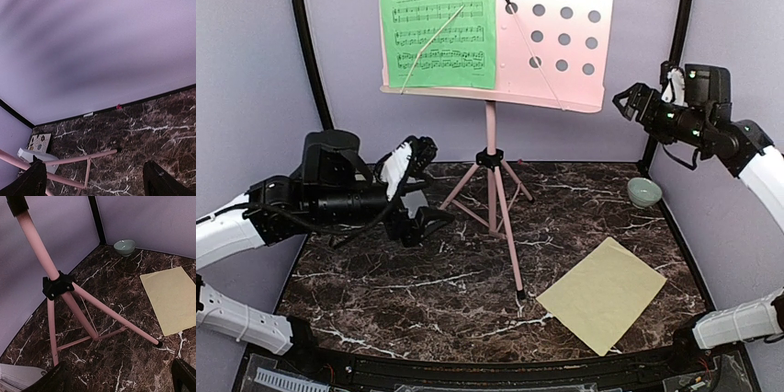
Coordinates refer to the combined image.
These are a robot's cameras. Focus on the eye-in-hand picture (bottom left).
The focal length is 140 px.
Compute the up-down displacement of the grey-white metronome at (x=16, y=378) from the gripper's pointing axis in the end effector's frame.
On the wrist cam picture, the grey-white metronome at (x=16, y=378) is away from where the fingers aim, vertically, by 0.188 metres down.
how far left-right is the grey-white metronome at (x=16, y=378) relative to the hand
The lateral offset of the grey-white metronome at (x=16, y=378) from the gripper fingertips is 0.246 metres left.
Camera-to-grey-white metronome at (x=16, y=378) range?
The distance from the camera to the grey-white metronome at (x=16, y=378) is 0.229 metres.
